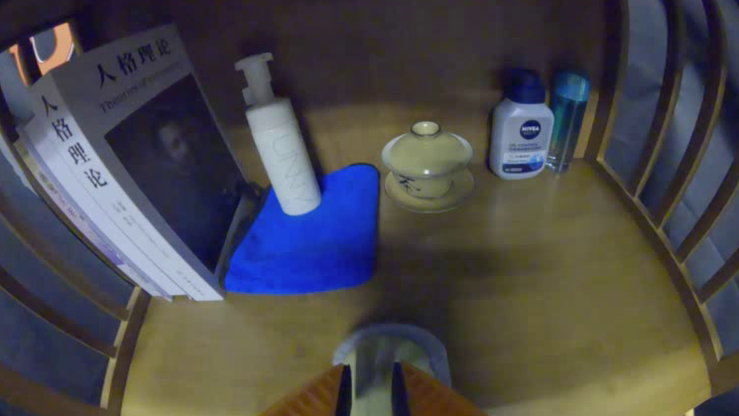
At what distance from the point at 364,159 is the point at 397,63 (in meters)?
0.129

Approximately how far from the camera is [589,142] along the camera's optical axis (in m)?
0.315

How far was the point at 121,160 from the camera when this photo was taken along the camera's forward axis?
161mm

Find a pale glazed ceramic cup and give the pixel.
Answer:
(391, 353)

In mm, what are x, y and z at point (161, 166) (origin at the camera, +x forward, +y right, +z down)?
(207, -160, -42)

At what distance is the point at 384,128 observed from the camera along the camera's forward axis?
0.322 metres

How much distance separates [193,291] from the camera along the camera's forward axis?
25.3 cm

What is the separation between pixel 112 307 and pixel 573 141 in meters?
0.521

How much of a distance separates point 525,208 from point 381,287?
0.167 m

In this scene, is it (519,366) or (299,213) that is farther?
(299,213)

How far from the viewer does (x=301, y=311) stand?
0.241 meters

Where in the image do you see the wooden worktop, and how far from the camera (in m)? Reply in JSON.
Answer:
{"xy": [557, 276], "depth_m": 0.223}

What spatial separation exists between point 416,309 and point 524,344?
0.087 meters

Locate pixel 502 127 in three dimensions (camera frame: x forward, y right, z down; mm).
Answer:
(280, 126, -92)

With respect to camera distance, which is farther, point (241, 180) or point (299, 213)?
point (241, 180)

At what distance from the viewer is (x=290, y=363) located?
0.204 metres

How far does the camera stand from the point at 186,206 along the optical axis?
0.238 m

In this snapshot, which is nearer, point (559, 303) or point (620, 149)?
point (559, 303)

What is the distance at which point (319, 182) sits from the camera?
355mm
